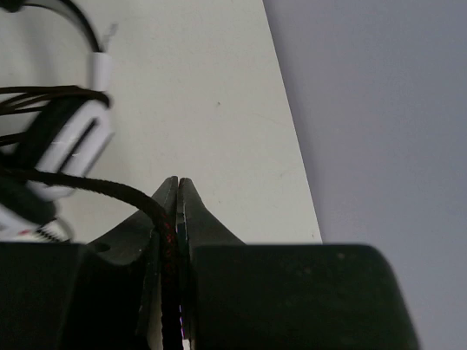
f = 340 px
Question: The earcup near (x=42, y=132) — how far ahead of the fingertips along the approach axis? I need it in centimeters.
Answer: 7.4 cm.

Question: Camera view: the earcup near (x=42, y=132) left or right of the gripper?
Answer: Left.

